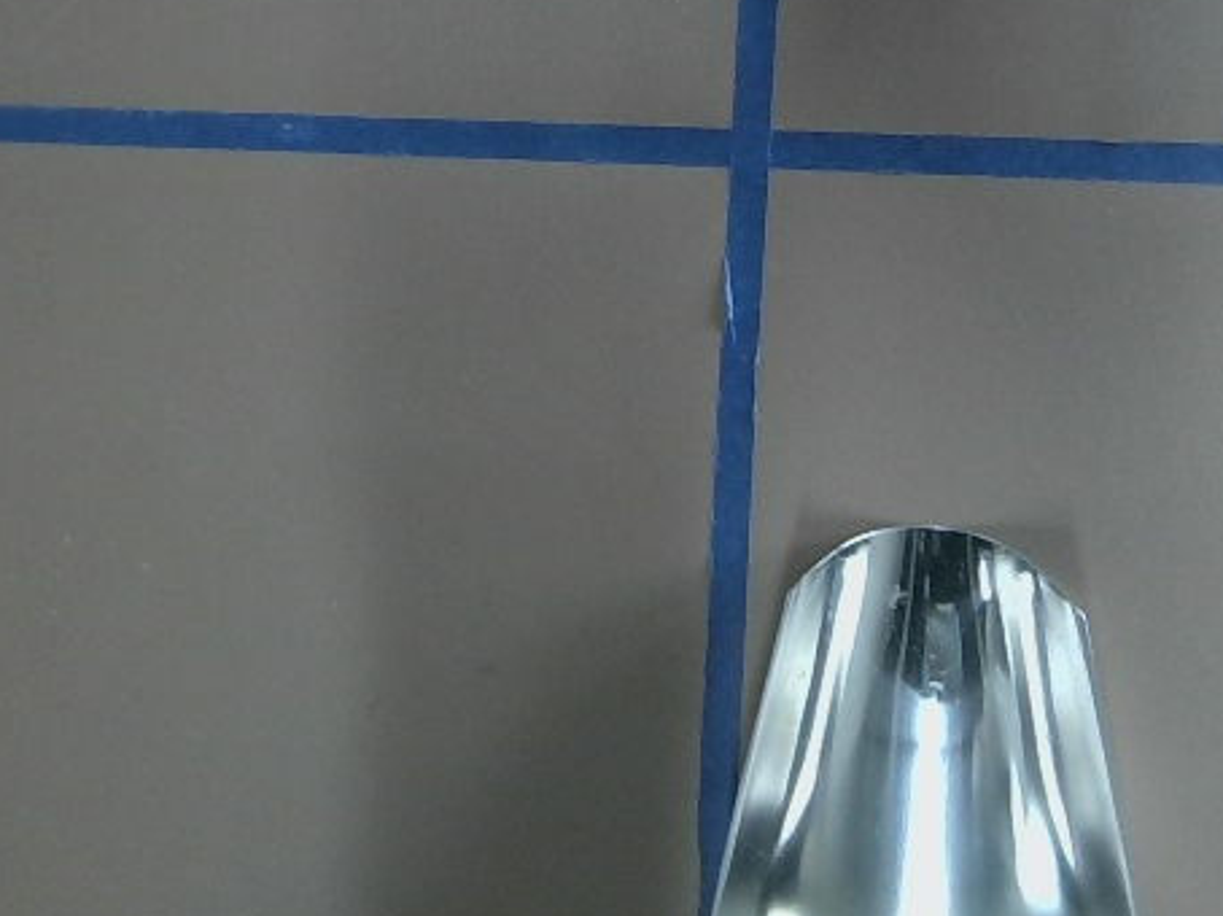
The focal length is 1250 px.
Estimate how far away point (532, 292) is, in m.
0.329
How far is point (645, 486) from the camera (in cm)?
32.7
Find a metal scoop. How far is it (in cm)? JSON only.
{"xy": [922, 758], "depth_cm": 30.0}
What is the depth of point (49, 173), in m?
0.340
